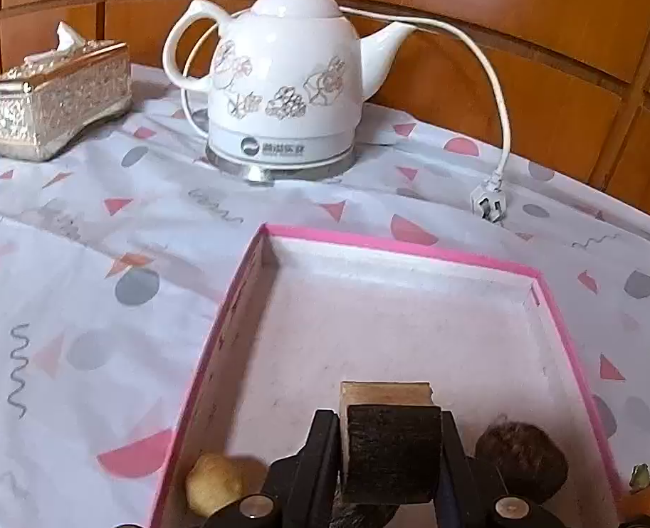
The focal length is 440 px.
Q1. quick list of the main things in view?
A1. kettle, tissue box, patterned tablecloth, shallow box, dark block, gripper, two roundish items

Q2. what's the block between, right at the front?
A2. the gripper's two black fingers

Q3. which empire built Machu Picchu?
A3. Machu Picchu was built by the Inca Empire.

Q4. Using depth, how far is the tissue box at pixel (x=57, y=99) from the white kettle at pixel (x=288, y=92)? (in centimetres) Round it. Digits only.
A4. 27

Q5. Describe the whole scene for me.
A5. A gripper is holding a block with a dark front face over a shallow pink-rimmed white box, which also has a yellowish round item and a dark brown lump in it. Behind it, a white floral kettle with a cord and an ornate tissue box sit on a tablecloth printed with shapes. There's brown wood paneling at the back.

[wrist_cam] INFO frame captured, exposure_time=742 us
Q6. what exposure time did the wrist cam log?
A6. The logged exposure time was 742 us.

